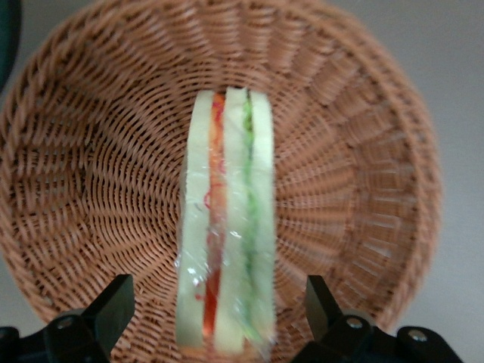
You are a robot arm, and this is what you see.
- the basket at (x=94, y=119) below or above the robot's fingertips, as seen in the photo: above
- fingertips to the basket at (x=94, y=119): left 9.8 cm; up 9.1 cm; forward 6.9 cm
